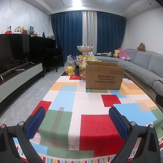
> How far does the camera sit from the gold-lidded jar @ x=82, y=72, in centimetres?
60.5 centimetres
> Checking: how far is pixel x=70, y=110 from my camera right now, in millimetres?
307 millimetres
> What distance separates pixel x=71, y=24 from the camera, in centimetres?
230.2 centimetres
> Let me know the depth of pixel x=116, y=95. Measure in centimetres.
41.7 centimetres
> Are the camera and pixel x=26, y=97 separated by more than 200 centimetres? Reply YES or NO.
NO
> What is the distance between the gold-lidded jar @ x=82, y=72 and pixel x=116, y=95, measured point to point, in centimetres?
31.1 centimetres
